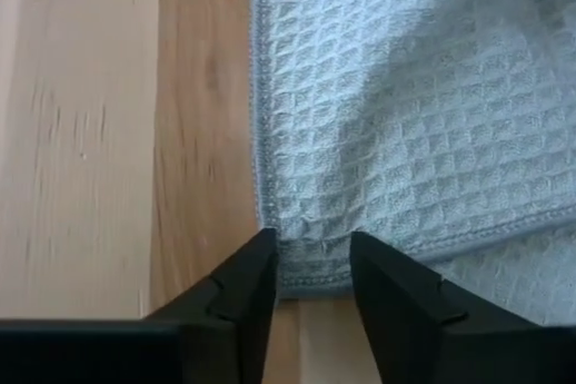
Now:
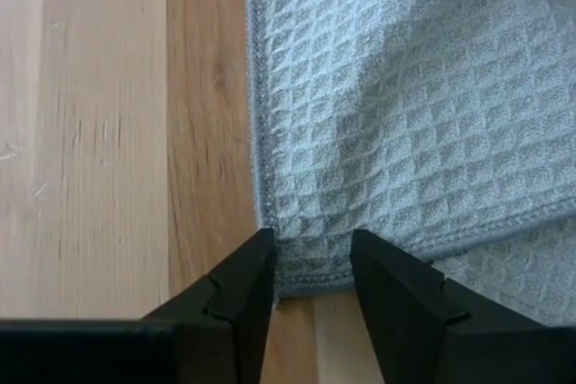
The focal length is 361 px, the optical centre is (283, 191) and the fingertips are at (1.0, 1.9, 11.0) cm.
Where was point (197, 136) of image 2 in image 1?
[186, 134]
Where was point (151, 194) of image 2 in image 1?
[135, 191]
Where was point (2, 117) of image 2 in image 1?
out of view
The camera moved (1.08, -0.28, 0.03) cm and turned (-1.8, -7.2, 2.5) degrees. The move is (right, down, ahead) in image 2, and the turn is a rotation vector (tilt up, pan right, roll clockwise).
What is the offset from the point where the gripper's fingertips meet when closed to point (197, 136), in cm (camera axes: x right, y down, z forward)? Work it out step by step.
Same point in image 1: (186, 134)
Lens distortion: small
Corrected for the turn = (186, 134) rotated by (1.8, 7.2, -2.5) degrees = (230, 127)
Parallax in x = 230 - 197 = 33 px
Pixels from centre = 230 - 283 = -53 px
Depth = (focal length * move right - pixels from centre * move ahead) / parallax = (361 * 1.08 - (-53) * 0.03) / 33 = (389.88 - (-1.59)) / 33 = 391.47 / 33 = 11.9 cm
Right of the camera = (x - centre x) * depth / focal length = (197 - 283) * 11.9 / 361 = -2.8 cm
Down from the camera = (y - centre y) * depth / focal length = (136 - 191) * 11.9 / 361 = -1.8 cm
Offset = (right, down, depth) - fingertips = (-2.8, -1.8, 11.9) - (1.0, 1.9, 11.0) = (-3.8, -3.7, 0.9) cm
Between the fingers? no
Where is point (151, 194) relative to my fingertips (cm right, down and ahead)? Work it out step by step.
Same point in image 1: (135, 191)
Lens distortion: small
Corrected for the turn = (135, 191) rotated by (1.8, 7.2, -2.5) degrees = (186, 185)
Parallax in x = 186 - 151 = 35 px
Pixels from centre = 186 - 283 = -97 px
Depth = (focal length * move right - pixels from centre * move ahead) / parallax = (361 * 1.08 - (-97) * 0.03) / 35 = (389.88 - (-2.91)) / 35 = 392.79 / 35 = 11.2 cm
Right of the camera = (x - centre x) * depth / focal length = (151 - 283) * 11.2 / 361 = -4.1 cm
Down from the camera = (y - centre y) * depth / focal length = (194 - 191) * 11.2 / 361 = 0.1 cm
Offset = (right, down, depth) - fingertips = (-4.1, 0.1, 11.2) - (1.0, 1.9, 11.0) = (-5.1, -1.8, 0.2) cm
Between the fingers? no
